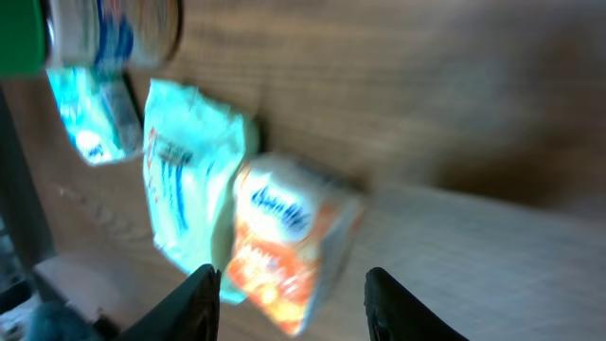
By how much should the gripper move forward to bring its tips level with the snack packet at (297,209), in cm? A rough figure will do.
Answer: about 3 centimetres
